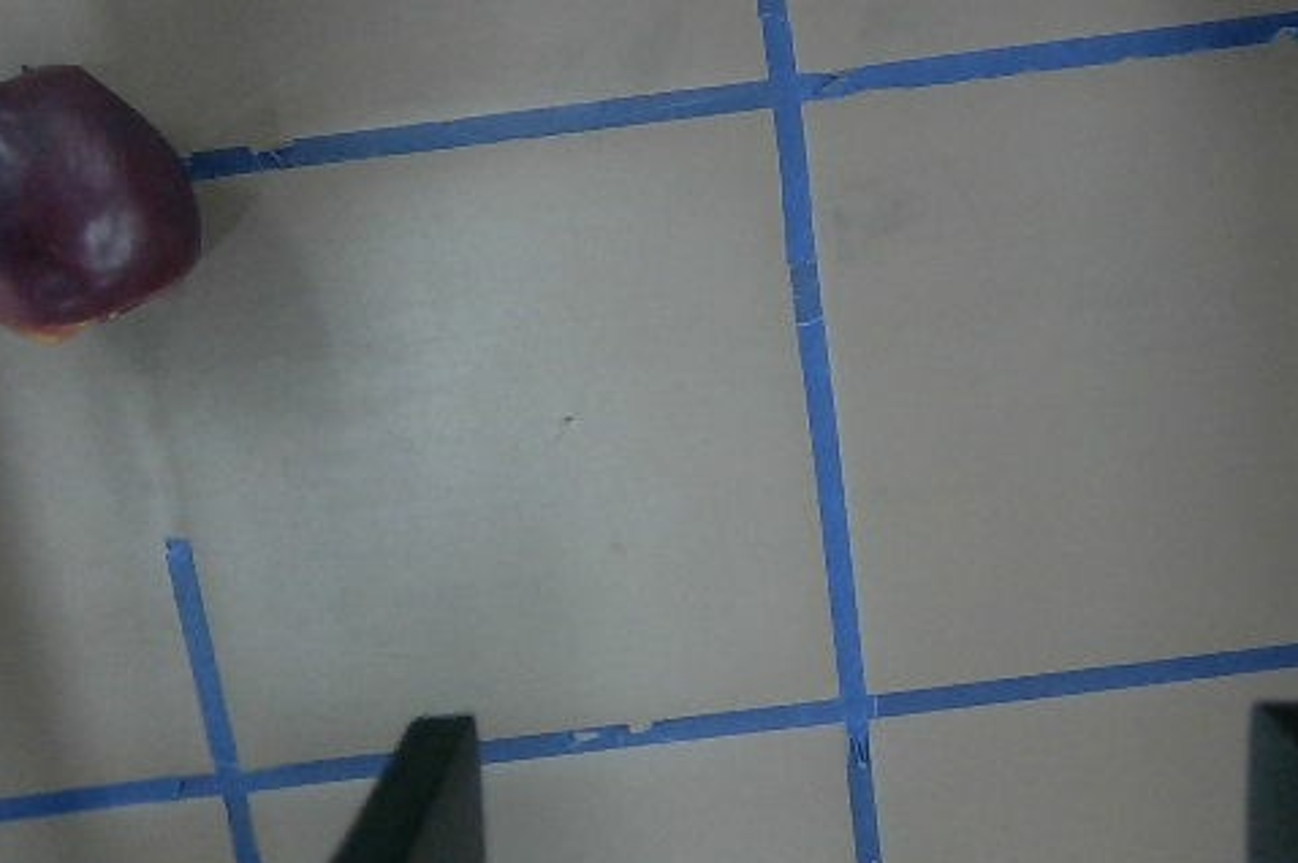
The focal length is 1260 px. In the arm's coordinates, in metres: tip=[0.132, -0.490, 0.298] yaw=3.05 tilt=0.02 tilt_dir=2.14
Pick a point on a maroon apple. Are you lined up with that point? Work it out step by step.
Maroon apple: at (66, 221)
Going straight down, the gripper lands at: (792, 346)
Gap right in the picture: about -0.225 m
Gap up in the picture: about 0.056 m
Picture right, in the arm's axes = (cos(yaw), sin(yaw)) = (cos(3.05), sin(3.05)) = (-0.996, 0.091)
Picture up, in the arm's axes = (-sin(yaw), cos(yaw)) = (-0.091, -0.996)
Move = gap right * picture right + gap up * picture up = -0.225 * (-0.996, 0.091) + 0.056 * (-0.091, -0.996) = (0.219, -0.076) m
New position = tip + move = (0.132, -0.490) + (0.219, -0.076) = (0.351, -0.566) m
Length of the move = sqrt(0.219^2 + (-0.076)^2) = 0.232 m
Lined up (within 0.02 m)? 0.232 >= 0.02, so no
